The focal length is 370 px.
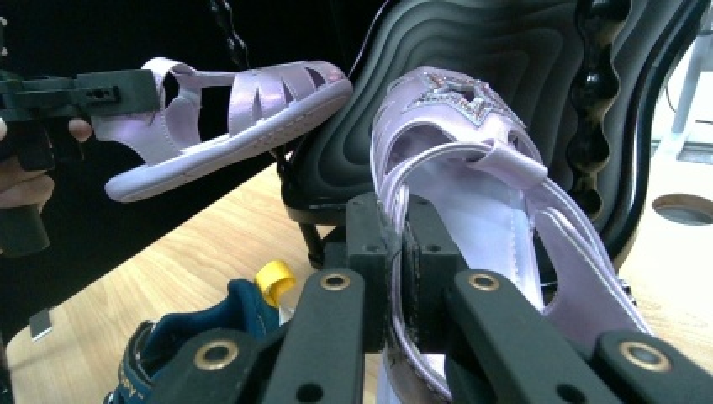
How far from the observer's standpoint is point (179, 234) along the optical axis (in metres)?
0.53

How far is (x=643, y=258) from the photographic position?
12.18 inches

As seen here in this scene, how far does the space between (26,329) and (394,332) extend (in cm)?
55.6

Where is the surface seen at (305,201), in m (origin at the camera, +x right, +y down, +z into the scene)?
(-0.043, -0.001, 0.314)

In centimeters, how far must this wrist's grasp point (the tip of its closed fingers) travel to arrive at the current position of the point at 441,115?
4.2

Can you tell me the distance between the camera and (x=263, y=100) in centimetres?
22.1

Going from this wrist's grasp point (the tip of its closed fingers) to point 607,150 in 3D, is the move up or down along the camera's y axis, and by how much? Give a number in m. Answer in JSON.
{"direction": "up", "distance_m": 0.030}

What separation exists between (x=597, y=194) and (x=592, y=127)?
35 millimetres

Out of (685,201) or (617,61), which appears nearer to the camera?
(617,61)

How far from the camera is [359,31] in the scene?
137.7 centimetres

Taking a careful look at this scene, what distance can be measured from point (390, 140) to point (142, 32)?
42.28 inches

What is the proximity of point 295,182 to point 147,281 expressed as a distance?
262 mm

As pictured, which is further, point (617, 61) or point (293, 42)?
point (293, 42)

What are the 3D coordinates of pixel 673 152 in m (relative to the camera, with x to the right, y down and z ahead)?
(1.163, -0.183, 1.321)

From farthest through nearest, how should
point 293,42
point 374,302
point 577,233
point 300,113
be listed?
point 293,42 → point 300,113 → point 577,233 → point 374,302

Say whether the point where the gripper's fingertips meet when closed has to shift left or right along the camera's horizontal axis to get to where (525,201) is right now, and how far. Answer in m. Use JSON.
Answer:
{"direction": "right", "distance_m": 0.052}

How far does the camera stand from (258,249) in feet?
1.49

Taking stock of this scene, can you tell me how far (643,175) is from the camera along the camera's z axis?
19.9cm

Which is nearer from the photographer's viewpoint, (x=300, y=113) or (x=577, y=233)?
(x=577, y=233)

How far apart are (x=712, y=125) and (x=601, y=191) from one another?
5.782 ft

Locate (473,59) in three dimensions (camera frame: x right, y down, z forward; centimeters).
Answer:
(10.3, -12.4, 31.5)

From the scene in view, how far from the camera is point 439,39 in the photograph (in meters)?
0.35

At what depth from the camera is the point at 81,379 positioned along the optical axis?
35.4 centimetres

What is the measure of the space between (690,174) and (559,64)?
237mm

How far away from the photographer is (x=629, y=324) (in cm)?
9.2

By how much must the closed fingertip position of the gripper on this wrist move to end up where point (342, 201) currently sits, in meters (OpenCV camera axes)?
(-0.019, -0.009, 0.182)

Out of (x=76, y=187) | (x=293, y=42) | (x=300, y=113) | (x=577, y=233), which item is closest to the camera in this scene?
(x=577, y=233)
